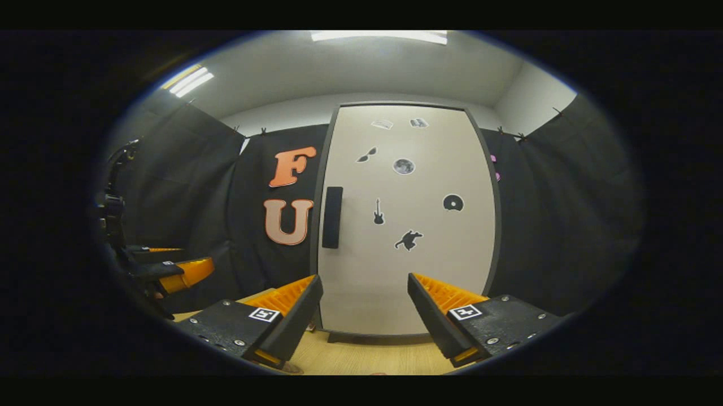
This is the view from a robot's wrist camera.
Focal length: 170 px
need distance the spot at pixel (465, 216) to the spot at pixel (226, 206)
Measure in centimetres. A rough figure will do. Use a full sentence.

The straight-line distance between the spot at pixel (465, 216) and the spot at pixel (226, 206) is 110 cm.

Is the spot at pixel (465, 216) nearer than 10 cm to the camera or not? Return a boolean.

false

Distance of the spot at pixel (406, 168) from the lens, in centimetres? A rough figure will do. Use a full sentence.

The spot at pixel (406, 168) sits 34 cm from the camera.

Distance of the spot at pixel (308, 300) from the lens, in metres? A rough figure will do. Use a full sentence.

From the lens, the spot at pixel (308, 300) is about 0.11 m away.

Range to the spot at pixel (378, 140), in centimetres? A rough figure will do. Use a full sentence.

The estimated depth of the spot at pixel (378, 140) from the camera is 36 cm.

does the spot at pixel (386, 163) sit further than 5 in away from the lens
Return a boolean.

true

